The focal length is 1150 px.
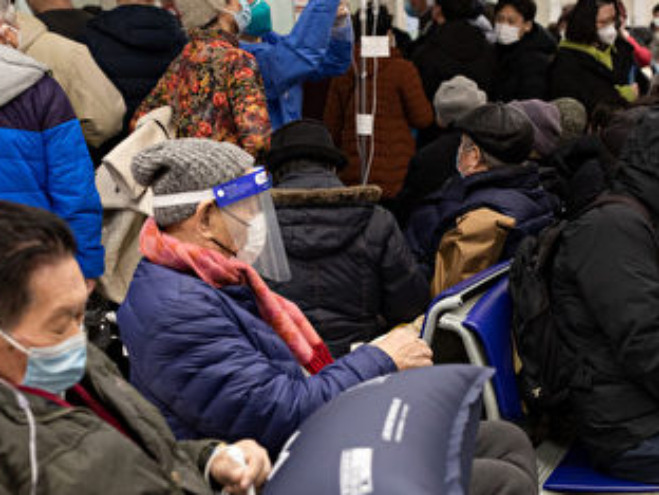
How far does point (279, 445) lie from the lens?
7.73ft

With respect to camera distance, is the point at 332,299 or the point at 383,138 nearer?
the point at 332,299

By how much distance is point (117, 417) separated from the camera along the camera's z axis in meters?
1.86

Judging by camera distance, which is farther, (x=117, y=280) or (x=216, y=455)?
(x=117, y=280)

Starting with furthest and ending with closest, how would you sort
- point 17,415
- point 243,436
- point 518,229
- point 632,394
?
point 518,229 → point 632,394 → point 243,436 → point 17,415

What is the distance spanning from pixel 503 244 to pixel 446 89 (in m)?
1.29

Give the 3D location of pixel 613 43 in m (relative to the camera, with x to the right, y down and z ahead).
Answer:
(1.66, -1.19, 6.73)

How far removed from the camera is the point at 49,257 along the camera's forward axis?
5.35 feet

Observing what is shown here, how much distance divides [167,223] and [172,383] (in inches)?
13.5

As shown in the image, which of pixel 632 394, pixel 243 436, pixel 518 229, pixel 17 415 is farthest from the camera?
pixel 518 229

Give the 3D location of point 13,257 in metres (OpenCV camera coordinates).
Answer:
(-0.43, 0.01, 1.60)

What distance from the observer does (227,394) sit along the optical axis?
2.25m

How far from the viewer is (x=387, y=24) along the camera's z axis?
5.91 m

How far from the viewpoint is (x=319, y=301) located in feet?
10.7

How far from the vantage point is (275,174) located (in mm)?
3408

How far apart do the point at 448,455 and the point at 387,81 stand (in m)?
3.47

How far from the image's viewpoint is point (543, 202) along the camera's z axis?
12.3 ft

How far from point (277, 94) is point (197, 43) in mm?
553

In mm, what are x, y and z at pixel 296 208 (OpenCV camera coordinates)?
(-90, -107, 3193)

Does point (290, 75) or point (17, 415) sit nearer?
point (17, 415)

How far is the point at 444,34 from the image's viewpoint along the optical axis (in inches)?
233

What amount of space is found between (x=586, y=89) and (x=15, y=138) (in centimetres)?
354

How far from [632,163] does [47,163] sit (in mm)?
1588
